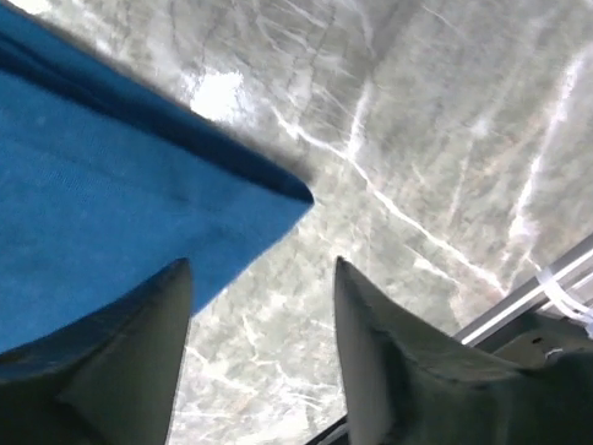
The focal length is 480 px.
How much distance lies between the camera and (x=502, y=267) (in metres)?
0.231

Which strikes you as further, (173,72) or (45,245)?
(45,245)

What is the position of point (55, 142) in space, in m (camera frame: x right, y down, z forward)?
(-0.071, -0.023, 0.138)

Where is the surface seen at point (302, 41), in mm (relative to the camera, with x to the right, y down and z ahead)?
(1, -50, 132)

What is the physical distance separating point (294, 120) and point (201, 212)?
48 mm

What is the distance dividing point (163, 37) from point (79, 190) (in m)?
0.060

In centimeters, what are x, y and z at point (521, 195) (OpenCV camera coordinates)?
(9.0, -1.1, 19.5)

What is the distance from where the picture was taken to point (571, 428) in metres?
0.035

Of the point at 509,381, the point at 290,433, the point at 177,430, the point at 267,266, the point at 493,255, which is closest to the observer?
the point at 509,381

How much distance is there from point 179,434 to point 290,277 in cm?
17.0

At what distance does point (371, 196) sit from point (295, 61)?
0.064 metres

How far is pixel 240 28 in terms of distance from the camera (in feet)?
0.416

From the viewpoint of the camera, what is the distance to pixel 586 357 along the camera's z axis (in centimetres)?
3.5

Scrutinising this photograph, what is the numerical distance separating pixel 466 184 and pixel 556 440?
158 mm

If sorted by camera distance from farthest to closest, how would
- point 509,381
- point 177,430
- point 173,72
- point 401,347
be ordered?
point 177,430 > point 173,72 > point 401,347 > point 509,381

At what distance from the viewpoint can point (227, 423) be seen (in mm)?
310

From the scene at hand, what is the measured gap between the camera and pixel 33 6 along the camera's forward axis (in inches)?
4.47

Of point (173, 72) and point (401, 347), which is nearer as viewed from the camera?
point (401, 347)

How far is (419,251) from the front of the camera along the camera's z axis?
211mm

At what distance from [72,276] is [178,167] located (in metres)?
0.068

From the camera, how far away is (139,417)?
3.76 inches

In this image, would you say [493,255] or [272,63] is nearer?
[272,63]

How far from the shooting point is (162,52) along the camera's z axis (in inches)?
5.02
